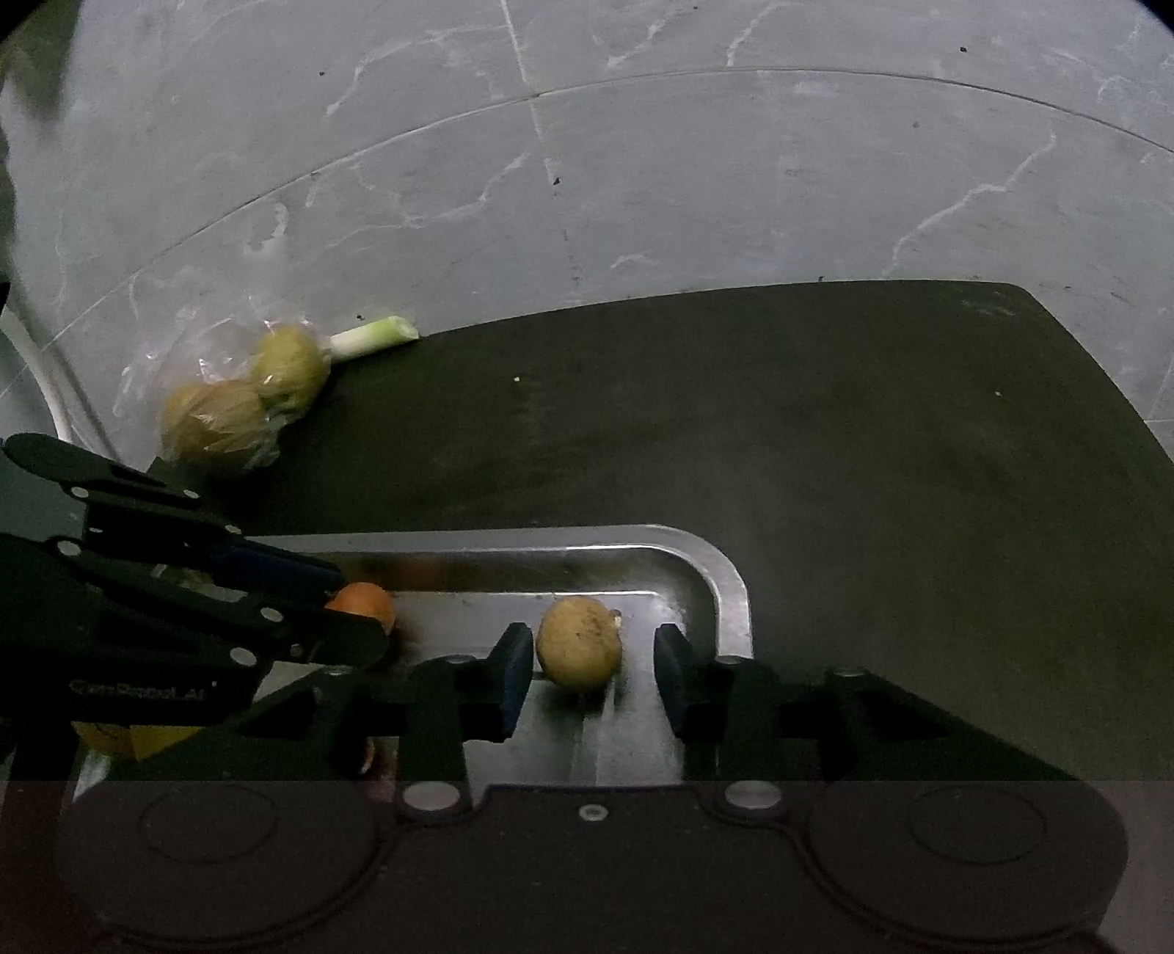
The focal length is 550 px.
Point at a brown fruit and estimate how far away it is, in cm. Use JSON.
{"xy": [577, 652], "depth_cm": 15.3}
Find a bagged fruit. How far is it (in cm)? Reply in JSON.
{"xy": [241, 399], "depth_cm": 28.5}
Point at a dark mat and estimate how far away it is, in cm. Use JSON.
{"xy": [734, 411], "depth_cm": 24.9}
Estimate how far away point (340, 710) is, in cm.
7.3
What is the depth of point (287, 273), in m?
0.318
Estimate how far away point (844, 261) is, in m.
0.296
